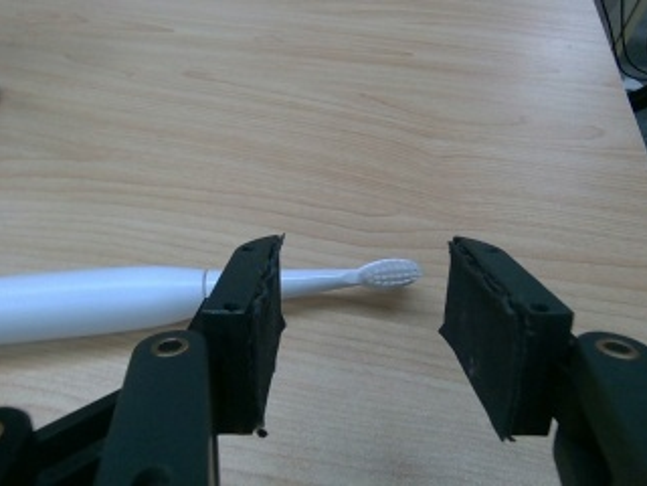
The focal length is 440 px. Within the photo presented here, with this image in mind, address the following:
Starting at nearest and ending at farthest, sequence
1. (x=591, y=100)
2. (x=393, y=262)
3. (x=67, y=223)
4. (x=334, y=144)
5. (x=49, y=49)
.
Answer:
(x=393, y=262)
(x=67, y=223)
(x=334, y=144)
(x=591, y=100)
(x=49, y=49)

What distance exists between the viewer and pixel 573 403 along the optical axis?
0.222 ft

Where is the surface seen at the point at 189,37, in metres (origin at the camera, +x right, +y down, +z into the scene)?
(-0.097, -0.148, 0.317)

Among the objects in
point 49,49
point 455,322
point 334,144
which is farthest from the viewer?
point 49,49

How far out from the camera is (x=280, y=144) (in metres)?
0.24

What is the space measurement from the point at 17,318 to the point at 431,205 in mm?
175

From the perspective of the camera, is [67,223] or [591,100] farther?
[591,100]

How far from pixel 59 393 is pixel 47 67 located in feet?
0.78

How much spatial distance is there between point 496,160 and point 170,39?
241 millimetres

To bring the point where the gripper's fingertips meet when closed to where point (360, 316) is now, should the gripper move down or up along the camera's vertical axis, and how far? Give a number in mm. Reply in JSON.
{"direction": "down", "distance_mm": 23}

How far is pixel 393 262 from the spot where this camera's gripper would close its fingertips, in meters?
0.06

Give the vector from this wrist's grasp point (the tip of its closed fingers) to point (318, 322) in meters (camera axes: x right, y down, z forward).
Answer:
(-0.012, 0.025, 0.059)

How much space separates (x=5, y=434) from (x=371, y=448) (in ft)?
0.37

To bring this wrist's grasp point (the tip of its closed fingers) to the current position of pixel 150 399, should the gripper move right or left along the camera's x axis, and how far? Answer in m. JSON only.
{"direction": "left", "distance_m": 0.032}

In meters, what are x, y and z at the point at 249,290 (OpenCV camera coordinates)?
(-0.013, 0.008, 0.078)

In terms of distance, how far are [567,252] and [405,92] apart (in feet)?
0.45

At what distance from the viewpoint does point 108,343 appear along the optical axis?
167 millimetres

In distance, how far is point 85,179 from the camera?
0.22 m

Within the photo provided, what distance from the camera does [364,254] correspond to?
19.3 cm

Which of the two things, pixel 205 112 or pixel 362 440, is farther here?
pixel 205 112

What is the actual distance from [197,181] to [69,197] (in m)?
0.06

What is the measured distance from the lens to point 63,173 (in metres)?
0.23

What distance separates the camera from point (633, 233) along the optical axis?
19.9 centimetres

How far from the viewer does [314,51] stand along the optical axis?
304 millimetres

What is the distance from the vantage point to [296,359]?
0.16 meters

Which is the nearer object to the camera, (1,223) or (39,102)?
(1,223)

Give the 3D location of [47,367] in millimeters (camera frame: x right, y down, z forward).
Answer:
(-101, 46, 161)
